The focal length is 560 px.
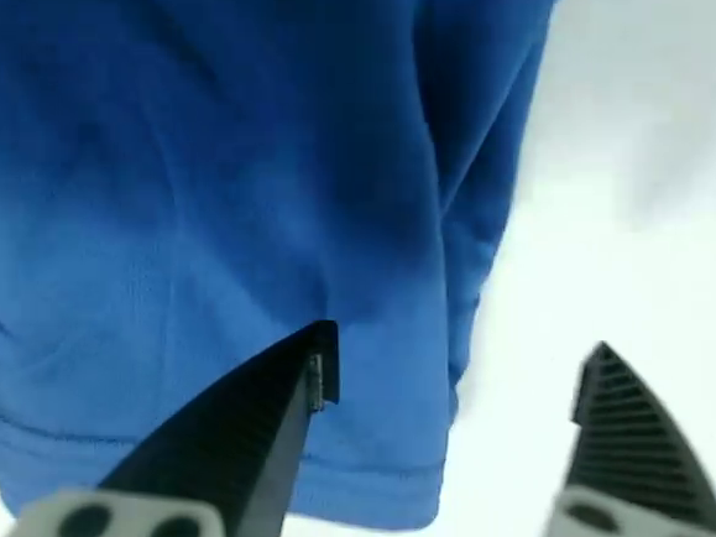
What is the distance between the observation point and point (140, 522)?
0.237 feet

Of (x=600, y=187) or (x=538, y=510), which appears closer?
(x=600, y=187)

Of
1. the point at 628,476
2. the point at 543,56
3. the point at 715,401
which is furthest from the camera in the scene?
the point at 715,401

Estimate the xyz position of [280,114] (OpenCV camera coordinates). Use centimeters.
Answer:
(-1.8, -3.6, 12.9)

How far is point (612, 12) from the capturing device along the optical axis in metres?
0.120

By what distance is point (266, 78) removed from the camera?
125 mm

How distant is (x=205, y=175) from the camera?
5.39 inches

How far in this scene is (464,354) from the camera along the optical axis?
16.0 cm

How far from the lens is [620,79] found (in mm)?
127

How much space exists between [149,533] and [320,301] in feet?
0.265

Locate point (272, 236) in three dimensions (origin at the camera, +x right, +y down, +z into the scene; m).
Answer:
(-0.022, -0.008, 0.142)

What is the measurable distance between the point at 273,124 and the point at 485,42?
51 millimetres

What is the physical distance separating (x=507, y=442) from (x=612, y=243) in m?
0.071

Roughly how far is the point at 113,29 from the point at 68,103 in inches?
0.81

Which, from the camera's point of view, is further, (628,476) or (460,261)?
(460,261)

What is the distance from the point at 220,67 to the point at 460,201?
6.5cm

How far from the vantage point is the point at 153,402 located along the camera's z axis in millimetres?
168

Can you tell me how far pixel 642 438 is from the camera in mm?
92

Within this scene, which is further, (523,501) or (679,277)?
(523,501)

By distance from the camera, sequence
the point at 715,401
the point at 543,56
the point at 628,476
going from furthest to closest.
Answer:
the point at 715,401 → the point at 543,56 → the point at 628,476

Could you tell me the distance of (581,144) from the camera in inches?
5.25

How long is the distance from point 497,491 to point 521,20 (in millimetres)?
144

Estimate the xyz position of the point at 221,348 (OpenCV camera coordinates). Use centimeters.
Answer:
(-3.8, 2.2, 15.6)
